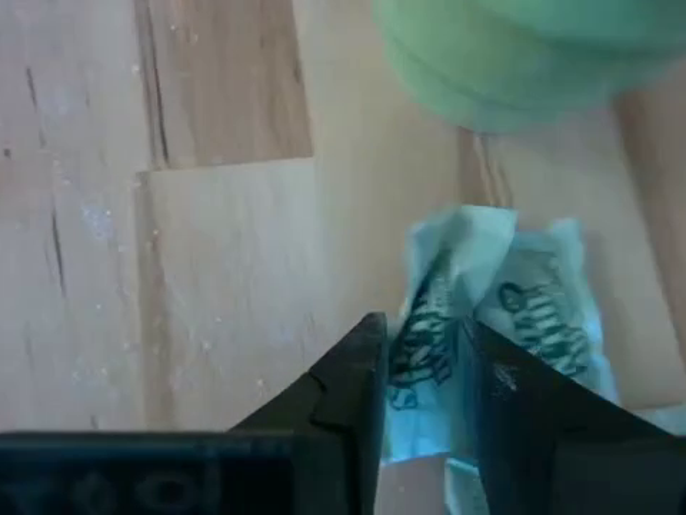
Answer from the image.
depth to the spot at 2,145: 11.6 cm
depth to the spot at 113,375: 10.5 cm
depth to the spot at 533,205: 12.0 cm
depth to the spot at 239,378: 10.6 cm
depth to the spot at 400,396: 10.0 cm
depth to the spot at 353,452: 6.2 cm
